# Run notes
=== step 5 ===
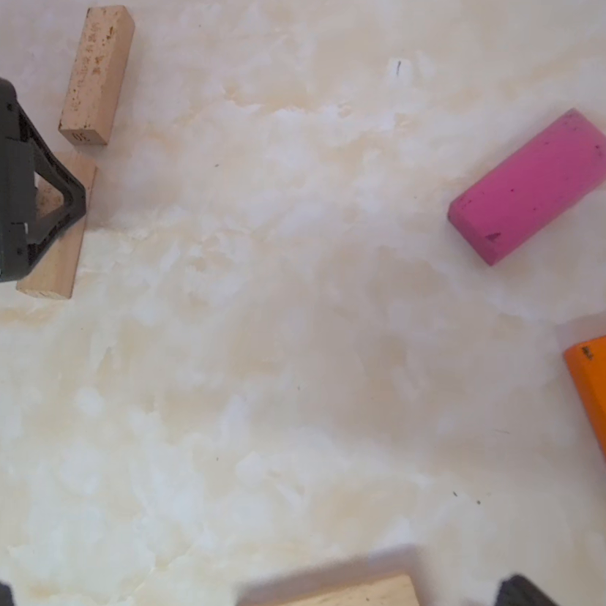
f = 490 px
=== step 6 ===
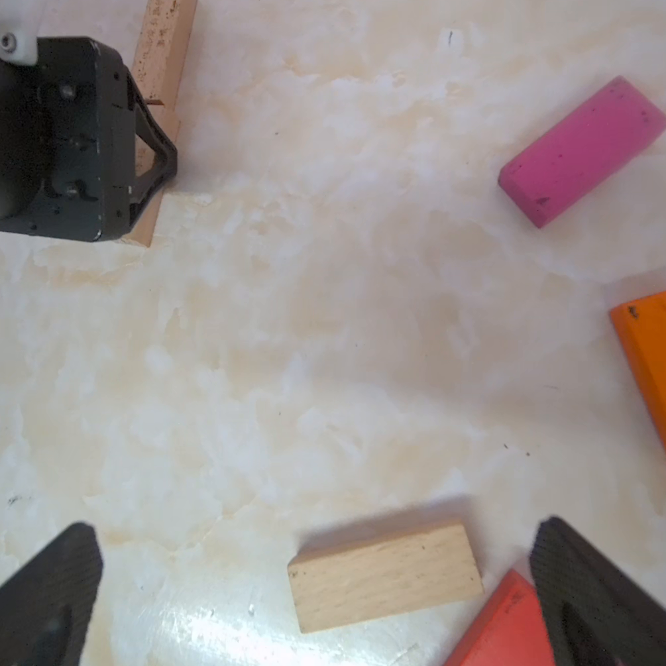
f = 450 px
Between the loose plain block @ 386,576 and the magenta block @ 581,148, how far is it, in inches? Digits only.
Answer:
7.2
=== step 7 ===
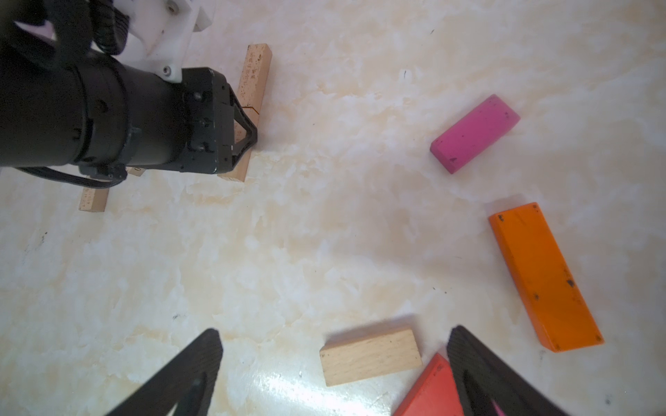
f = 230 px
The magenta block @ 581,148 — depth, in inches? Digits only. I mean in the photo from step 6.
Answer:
7.4
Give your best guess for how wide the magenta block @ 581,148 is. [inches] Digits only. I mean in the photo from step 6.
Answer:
1.2
